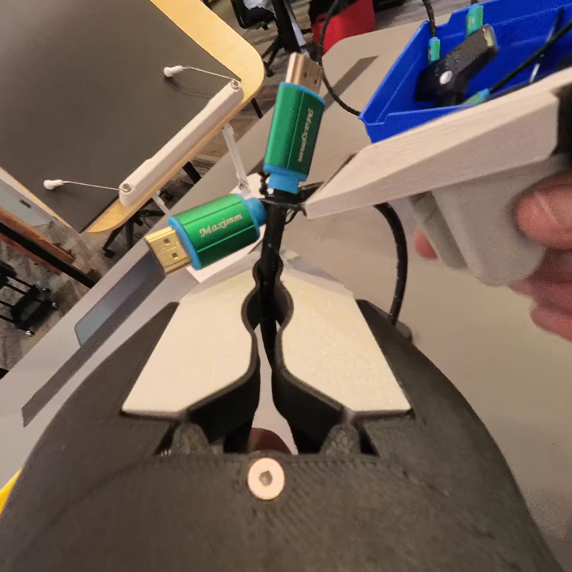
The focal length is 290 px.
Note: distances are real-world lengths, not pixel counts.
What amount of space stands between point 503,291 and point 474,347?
0.198 ft

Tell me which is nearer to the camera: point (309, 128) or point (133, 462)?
point (133, 462)

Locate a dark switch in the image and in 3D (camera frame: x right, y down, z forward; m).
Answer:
[457, 67], at (0.204, -0.264, 0.357)

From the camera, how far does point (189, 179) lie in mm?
2302

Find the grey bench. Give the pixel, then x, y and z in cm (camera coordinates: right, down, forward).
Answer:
(487, 398), at (15.3, 8.5, 24.0)

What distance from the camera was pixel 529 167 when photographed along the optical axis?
0.085 m

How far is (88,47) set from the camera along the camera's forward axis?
0.350 meters

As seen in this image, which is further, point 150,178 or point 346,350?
point 150,178

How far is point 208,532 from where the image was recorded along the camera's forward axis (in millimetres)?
44

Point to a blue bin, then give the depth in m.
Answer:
(521, 33), 0.364 m

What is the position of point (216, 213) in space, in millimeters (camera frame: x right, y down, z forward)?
(-24, -25, 97)

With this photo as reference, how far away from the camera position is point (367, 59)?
63.9cm

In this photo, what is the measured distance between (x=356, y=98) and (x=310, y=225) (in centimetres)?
32.4

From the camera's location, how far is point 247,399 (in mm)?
72

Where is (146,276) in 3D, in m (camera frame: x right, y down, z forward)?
(-0.261, -0.019, 0.535)

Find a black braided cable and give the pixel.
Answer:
[269,265]

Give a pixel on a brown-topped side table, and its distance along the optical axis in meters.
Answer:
(69,82), 0.340 meters

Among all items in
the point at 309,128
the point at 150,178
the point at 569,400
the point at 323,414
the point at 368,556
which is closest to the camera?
the point at 368,556

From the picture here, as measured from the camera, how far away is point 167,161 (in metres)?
0.337

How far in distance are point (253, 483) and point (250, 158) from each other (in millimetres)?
649

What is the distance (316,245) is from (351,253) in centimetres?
5.2

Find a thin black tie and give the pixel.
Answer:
(272, 202)

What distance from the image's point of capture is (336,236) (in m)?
0.394
